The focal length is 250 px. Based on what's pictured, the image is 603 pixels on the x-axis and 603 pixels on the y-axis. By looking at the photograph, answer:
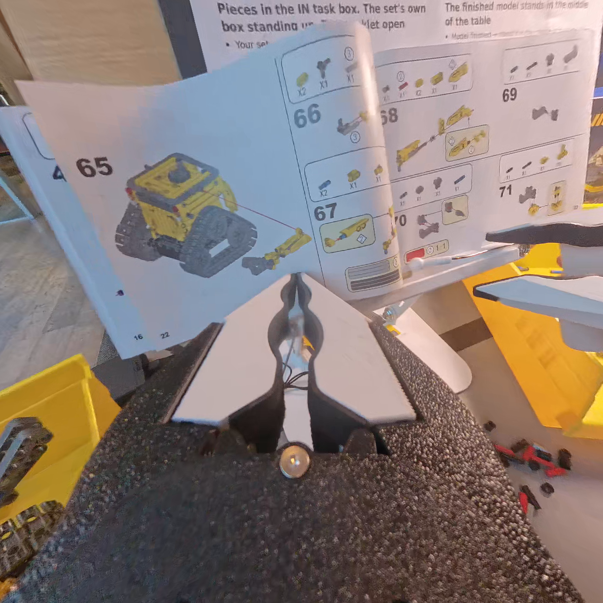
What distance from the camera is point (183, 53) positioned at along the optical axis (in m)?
0.120

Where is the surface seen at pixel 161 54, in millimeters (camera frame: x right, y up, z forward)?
(-66, 117, 120)

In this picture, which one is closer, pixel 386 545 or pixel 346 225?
pixel 386 545

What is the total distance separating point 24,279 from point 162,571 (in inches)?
105.43

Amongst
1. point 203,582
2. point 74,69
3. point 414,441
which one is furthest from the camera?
point 74,69

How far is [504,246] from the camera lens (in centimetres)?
18.9

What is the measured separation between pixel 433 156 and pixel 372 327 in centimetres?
14.1

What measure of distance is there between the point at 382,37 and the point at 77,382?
0.358 meters

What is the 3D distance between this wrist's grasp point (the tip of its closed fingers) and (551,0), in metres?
0.246

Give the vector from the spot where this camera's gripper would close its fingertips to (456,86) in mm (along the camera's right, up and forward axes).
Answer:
(98, 122, 8)

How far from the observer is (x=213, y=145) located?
0.412 ft

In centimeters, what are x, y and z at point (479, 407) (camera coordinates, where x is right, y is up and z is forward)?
(18.9, -11.2, 26.8)

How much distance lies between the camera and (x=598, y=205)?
14.07 inches

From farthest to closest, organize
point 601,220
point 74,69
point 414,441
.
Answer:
point 601,220 → point 74,69 → point 414,441

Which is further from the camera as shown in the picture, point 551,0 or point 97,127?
point 551,0

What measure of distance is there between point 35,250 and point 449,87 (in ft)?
10.273

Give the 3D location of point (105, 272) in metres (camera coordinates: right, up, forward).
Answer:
(-0.102, 0.015, 0.132)

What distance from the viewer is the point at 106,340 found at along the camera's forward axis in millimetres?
1308

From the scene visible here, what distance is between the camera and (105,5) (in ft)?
0.364

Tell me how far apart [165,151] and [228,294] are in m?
0.077

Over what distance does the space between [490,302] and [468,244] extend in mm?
186

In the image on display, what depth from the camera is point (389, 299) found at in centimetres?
16.4

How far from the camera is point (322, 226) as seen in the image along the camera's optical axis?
0.457ft

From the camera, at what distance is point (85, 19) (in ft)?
0.363

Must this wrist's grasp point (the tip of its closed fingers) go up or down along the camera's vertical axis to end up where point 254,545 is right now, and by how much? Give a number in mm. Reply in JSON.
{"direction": "down", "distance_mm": 54}

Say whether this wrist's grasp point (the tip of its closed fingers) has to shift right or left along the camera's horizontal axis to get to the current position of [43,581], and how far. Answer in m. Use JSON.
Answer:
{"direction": "left", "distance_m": 0.041}
